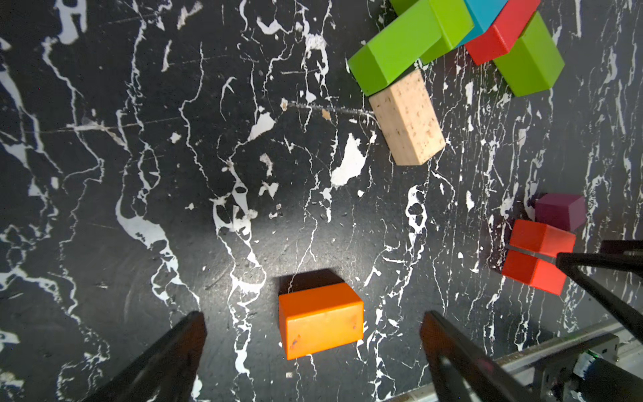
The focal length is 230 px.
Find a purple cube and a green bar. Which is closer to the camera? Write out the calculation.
Purple cube: pixel (561, 211), depth ≈ 24.0 cm
Green bar: pixel (378, 63), depth ≈ 15.0 cm
Depths: 15.0 < 24.0
Answer: green bar
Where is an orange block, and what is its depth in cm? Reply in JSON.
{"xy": [320, 313], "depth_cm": 15.4}
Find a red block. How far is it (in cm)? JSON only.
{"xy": [492, 45], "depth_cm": 19.1}
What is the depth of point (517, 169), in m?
0.248
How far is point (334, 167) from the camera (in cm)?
17.9
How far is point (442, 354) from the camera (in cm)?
8.5
